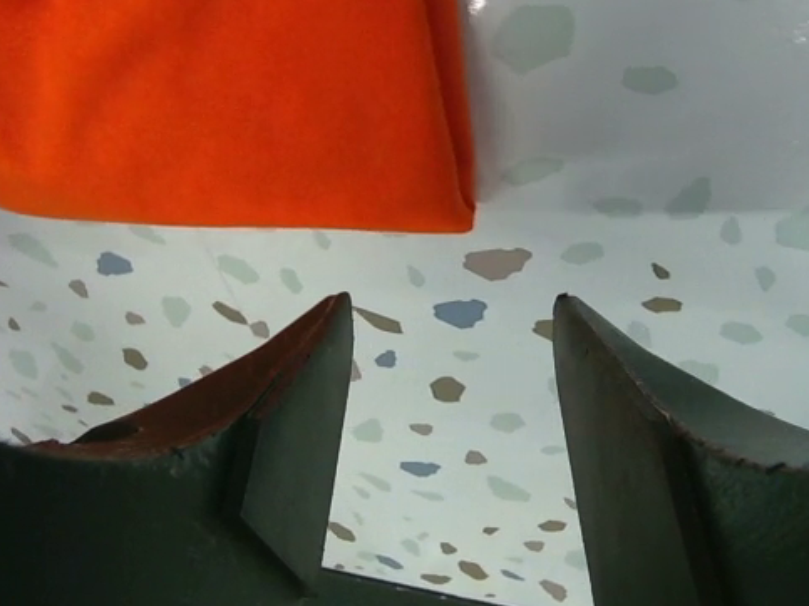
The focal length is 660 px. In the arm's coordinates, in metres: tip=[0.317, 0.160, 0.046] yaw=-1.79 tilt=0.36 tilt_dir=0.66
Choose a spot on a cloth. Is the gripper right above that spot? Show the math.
Cloth: at (181, 20)
Going straight down, the gripper lands at: (492, 215)
Error right in the image ≈ -0.064 m
Error up in the image ≈ 0.056 m
Image right, in the arm's axes = (cos(yaw), sin(yaw)) = (cos(-1.79), sin(-1.79)) = (-0.217, -0.976)
Image up, in the arm's axes = (-sin(yaw), cos(yaw)) = (0.976, -0.217)
Move = error right * image right + error up * image up = -0.064 * (-0.217, -0.976) + 0.056 * (0.976, -0.217) = (0.069, 0.050) m
Goal = tip + move = (0.317, 0.160) + (0.069, 0.050) = (0.386, 0.210) m
Length of the move = sqrt(0.069^2 + 0.050^2) = 0.085 m
Lined up (within 0.02 m)? 0.085 >= 0.02, so no
